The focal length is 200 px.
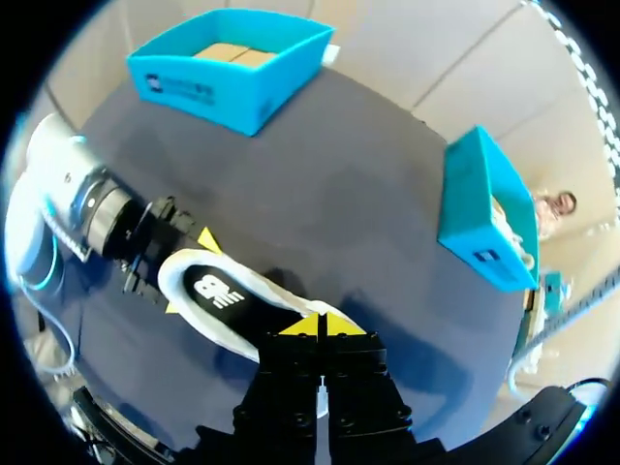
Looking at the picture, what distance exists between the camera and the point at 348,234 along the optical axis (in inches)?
12.76

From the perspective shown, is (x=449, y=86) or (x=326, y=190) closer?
(x=326, y=190)

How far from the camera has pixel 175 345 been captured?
0.212 metres

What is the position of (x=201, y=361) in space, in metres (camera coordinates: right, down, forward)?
(-0.180, 0.182, 0.219)

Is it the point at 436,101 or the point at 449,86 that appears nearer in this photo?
the point at 449,86

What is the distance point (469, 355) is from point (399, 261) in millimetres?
354

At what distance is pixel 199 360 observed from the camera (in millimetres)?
218

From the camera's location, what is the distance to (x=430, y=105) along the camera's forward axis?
1334mm

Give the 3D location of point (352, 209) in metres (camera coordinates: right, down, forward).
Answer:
(0.047, -0.047, 0.336)

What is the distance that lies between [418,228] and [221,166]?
14.78 inches

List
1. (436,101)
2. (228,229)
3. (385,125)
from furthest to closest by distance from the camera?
1. (436,101)
2. (385,125)
3. (228,229)

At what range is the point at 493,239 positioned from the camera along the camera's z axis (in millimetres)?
277

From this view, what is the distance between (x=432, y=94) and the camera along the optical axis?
3.997ft

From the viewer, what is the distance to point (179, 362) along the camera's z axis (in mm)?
206

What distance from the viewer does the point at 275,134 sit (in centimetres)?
32.4

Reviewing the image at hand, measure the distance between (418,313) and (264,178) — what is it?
36.0 centimetres

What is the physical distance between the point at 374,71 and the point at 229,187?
5.580 feet

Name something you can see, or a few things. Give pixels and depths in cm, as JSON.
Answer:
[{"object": "shoe", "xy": [233, 301], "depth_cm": 22.1}]
